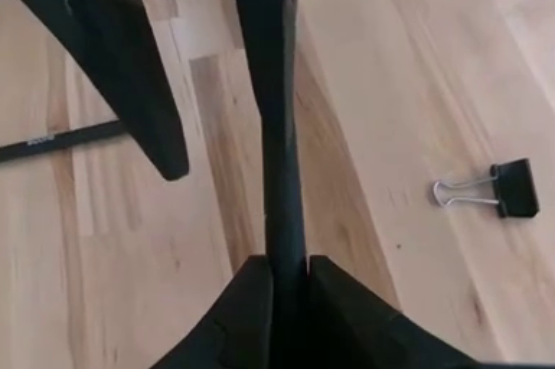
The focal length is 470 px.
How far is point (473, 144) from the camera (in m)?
0.289
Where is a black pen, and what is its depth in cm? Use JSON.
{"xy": [58, 141], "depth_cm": 30.4}
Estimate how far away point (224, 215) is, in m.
0.283
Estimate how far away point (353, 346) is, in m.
0.066
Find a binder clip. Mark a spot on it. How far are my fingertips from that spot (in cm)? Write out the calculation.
Where the fingertips would meet: at (289, 273), depth ≈ 10.9 cm
Binder clip: at (511, 178), depth ≈ 26.9 cm
Ahead = object depth - fingertip depth = 26.9 - 10.9 = 16.0 cm
Right of the fingertips ≈ 14.4 cm
Down from the fingertips ≈ -2.7 cm
Total distance = √(ahead² + right² + down²) = √(16.0² + 14.4² + (-2.7)²) = 21.7 cm
